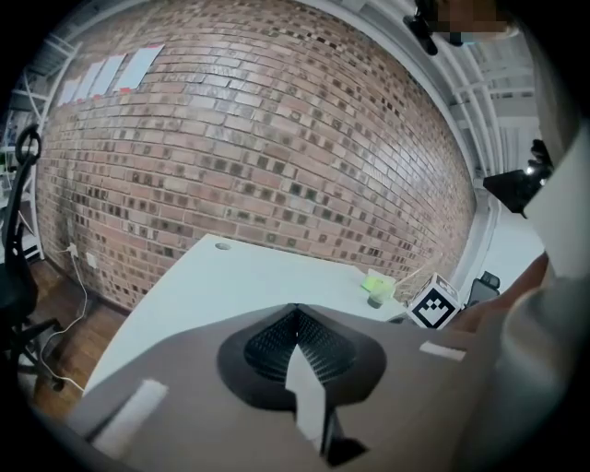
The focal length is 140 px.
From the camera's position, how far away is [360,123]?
55.7 cm

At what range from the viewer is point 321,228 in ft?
2.205

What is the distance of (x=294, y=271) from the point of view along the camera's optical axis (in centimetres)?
49.2

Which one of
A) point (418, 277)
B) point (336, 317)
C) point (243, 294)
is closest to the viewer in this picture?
point (336, 317)

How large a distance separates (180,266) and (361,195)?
808 mm

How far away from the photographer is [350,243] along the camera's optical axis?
2.454ft

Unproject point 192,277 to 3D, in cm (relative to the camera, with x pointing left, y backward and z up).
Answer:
(23.6, -27.6, -10.1)

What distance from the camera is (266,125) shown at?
47.6 centimetres

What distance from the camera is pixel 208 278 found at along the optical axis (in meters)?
0.298

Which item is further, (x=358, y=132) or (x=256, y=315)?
(x=358, y=132)

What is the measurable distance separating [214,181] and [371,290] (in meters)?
0.779

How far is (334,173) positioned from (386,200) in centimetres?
39.8

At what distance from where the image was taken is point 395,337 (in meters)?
0.049

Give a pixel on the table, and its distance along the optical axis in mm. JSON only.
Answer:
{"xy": [231, 287], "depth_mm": 305}

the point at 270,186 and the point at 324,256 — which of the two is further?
the point at 324,256

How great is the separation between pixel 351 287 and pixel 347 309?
16.4cm

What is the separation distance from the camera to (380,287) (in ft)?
1.614

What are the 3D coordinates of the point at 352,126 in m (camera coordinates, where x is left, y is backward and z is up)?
(-0.294, -0.554, 0.537)
